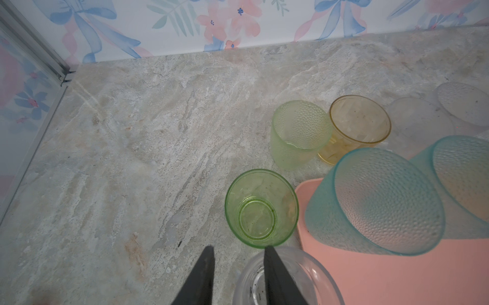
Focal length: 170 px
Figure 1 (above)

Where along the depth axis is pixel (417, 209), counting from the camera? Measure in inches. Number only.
5

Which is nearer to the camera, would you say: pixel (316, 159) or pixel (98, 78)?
pixel (316, 159)

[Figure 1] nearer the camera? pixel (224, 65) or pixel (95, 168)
pixel (95, 168)

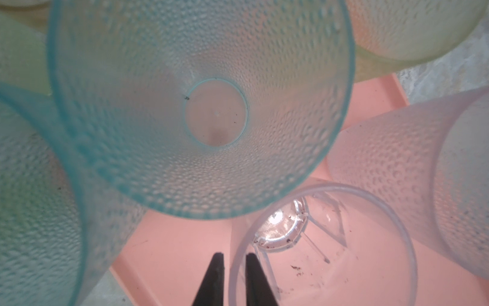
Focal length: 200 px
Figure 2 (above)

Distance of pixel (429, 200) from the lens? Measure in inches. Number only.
3

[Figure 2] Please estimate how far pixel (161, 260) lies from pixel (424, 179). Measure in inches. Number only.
7

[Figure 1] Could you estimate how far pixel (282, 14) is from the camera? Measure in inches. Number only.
16

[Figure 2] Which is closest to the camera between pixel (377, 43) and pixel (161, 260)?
pixel (377, 43)

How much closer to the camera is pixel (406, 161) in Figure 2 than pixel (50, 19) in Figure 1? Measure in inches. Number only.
10

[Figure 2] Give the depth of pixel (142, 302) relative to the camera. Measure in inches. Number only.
6

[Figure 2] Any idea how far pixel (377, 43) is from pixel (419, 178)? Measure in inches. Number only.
2

